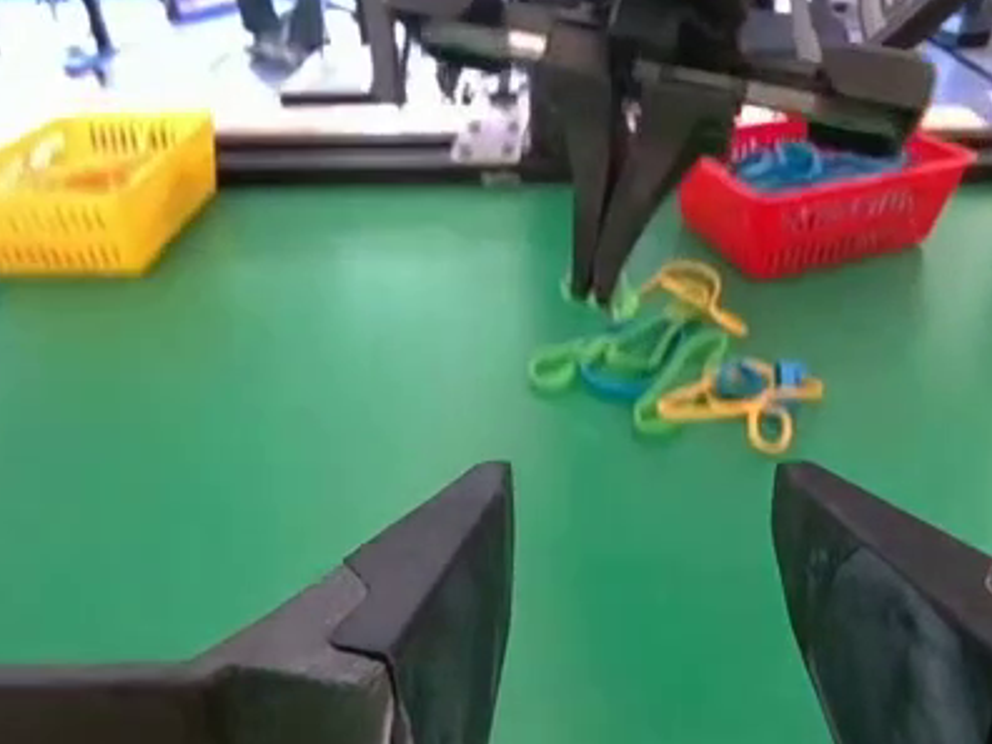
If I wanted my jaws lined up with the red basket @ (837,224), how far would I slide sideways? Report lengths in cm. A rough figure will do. Right by 14 centimetres.
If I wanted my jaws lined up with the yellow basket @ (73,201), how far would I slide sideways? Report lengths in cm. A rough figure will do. Left by 28 centimetres.
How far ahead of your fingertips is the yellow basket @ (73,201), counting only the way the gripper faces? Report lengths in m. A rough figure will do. 0.34 metres.
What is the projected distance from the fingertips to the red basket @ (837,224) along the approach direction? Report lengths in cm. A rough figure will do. 35 centimetres.
